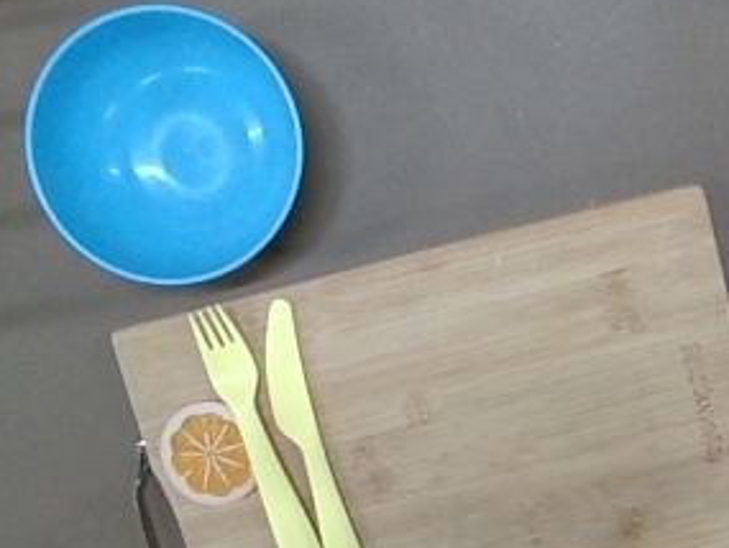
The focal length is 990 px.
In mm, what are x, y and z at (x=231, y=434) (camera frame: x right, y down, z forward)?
(-70, 87, 553)

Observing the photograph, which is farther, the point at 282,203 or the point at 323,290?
the point at 323,290

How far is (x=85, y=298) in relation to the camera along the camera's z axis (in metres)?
0.576

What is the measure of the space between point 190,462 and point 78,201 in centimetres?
15.0

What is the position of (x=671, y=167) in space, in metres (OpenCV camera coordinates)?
(0.166, -0.058, 0.523)

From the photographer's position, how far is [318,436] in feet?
1.798

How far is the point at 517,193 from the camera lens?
0.537 meters

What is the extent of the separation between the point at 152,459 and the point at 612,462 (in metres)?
0.252

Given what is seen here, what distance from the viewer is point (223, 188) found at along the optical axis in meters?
0.543

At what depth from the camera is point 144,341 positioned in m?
0.561

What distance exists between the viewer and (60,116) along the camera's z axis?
0.523 meters

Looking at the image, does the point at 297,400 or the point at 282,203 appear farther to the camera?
the point at 297,400

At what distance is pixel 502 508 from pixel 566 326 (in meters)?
0.107

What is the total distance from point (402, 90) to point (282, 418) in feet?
0.616

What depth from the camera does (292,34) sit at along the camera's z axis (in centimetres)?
54.7

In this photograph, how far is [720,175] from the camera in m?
0.519

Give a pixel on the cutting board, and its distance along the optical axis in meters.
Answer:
[502,439], 0.535 meters
